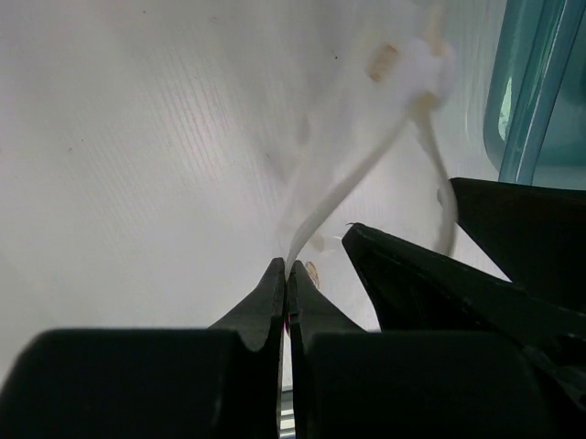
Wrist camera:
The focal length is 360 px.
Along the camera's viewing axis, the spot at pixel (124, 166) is 0.250 m out.
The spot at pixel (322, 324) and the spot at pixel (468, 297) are 0.035 m apart.
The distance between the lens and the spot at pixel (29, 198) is 0.259 m.
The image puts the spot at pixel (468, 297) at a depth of 0.083 m.
